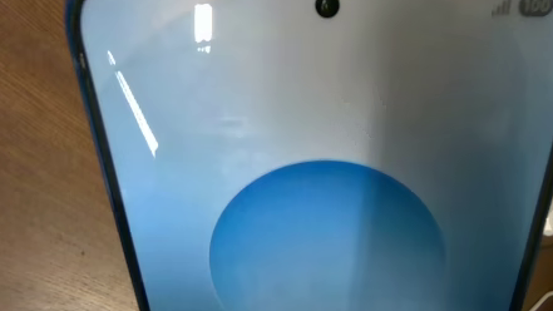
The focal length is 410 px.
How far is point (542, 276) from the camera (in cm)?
77.9
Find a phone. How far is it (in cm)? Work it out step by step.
Pixel: (332, 127)
Edges: (115, 216), (543, 216)
Size in pixels = 543 - 115 = 428 px
Real size: about 7.5 cm
Distance from the camera = focal length * real size / size in pixels = 410 * 7.5 / 428 = 7.2 cm
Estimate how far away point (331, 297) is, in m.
0.080
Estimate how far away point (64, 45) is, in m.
0.242
